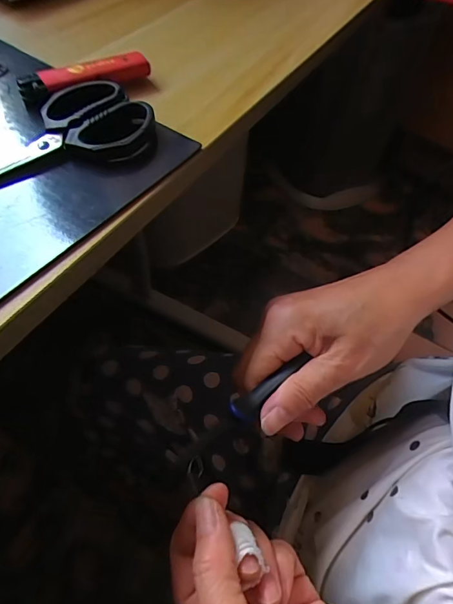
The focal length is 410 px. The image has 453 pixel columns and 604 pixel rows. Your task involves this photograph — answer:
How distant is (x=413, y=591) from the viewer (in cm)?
22.5

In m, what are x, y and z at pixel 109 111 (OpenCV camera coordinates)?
(-0.063, -0.103, 0.224)

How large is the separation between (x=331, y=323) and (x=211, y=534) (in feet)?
0.408

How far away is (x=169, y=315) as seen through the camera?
1.110 meters

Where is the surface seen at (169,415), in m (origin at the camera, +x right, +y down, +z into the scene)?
(-0.063, 0.124, 0.453)

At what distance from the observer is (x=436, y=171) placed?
4.577 feet

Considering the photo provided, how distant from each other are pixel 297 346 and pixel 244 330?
0.885 meters

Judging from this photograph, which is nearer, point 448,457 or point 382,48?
point 448,457

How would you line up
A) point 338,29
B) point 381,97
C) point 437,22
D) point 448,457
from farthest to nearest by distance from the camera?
point 381,97 → point 437,22 → point 338,29 → point 448,457

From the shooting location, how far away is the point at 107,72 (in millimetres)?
246

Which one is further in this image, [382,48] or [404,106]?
[404,106]

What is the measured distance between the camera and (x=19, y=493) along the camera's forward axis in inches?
34.48

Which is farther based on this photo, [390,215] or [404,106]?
[390,215]

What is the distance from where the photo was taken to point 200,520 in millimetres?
208

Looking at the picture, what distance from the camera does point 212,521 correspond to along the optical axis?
204 millimetres

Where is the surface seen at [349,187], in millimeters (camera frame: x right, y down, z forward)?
(434, -404, 1460)

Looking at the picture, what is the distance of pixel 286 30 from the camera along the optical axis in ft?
1.084

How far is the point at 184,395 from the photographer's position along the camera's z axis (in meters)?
0.453

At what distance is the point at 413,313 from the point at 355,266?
1150 mm

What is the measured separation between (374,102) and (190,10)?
0.958m

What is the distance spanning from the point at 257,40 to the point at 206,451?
387mm

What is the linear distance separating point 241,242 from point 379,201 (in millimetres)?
570

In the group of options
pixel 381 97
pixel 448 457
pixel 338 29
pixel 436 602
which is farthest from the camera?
pixel 381 97
